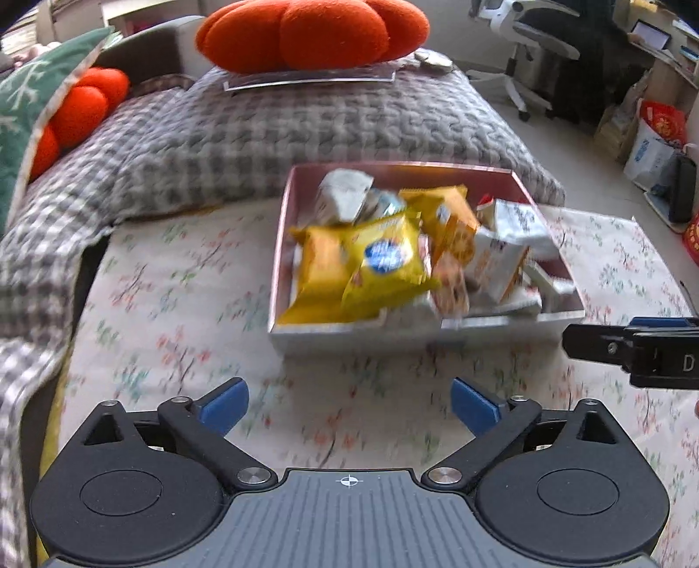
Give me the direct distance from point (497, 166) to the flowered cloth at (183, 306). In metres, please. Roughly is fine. They're about 0.37 metres apart.
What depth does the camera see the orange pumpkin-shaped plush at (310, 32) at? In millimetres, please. Close to 286 millimetres.
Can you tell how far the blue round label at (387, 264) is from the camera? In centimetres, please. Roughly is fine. Around 19 centimetres.
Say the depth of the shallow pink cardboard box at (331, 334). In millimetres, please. I'd say 214 millimetres.
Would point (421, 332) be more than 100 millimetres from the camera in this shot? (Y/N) Y
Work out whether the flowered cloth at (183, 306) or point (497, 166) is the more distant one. Looks like point (497, 166).
